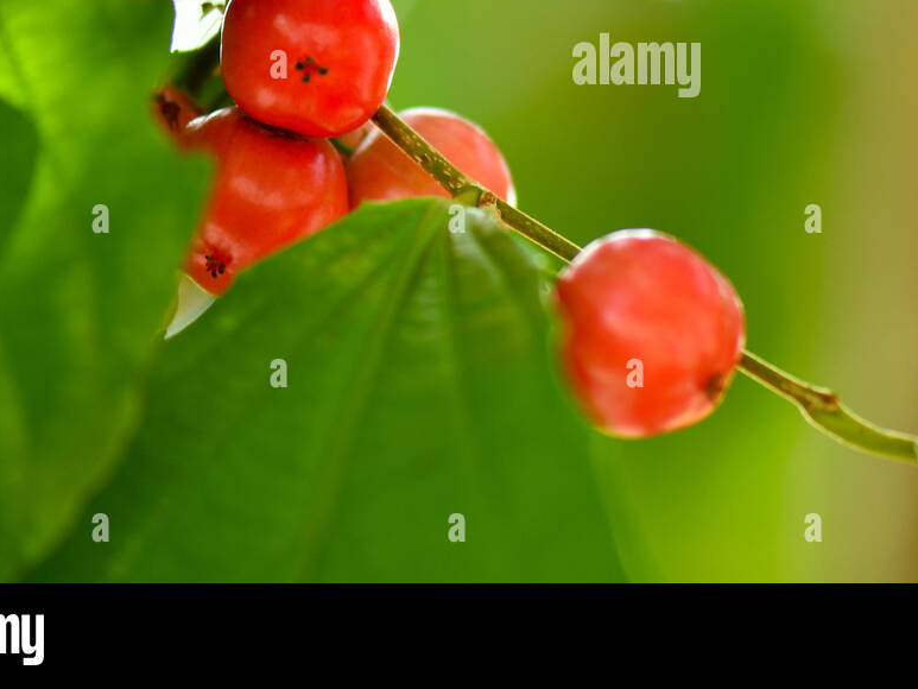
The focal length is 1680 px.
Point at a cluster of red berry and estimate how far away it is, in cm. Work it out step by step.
Location: (308, 184)
Edges: (220, 58), (725, 384)
Span in the image = sqrt((725 - 220)**2 + (384 - 58)**2) = 601 px
Real span ~ 6.7 cm
Distance from the camera = focal length * real span / span in the image = 1680 * 6.7 / 601 = 18.7 cm
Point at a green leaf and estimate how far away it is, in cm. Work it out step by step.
Location: (359, 423)
Edges: (35, 576), (554, 373)
Span in the image = sqrt((554 - 35)**2 + (576 - 373)**2) = 557 px
Real span ~ 5.6 cm
Distance from the camera = focal length * real span / span in the image = 1680 * 5.6 / 557 = 16.9 cm
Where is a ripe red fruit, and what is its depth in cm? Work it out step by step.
Location: (647, 330)
Edges: (626, 232), (668, 431)
Span in the image = sqrt((668 - 626)**2 + (431 - 232)**2) = 203 px
Real span ~ 2.2 cm
Distance from the camera = focal length * real span / span in the image = 1680 * 2.2 / 203 = 18.2 cm
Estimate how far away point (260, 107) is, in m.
0.189
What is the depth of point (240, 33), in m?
0.187
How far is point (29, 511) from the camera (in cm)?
15.5
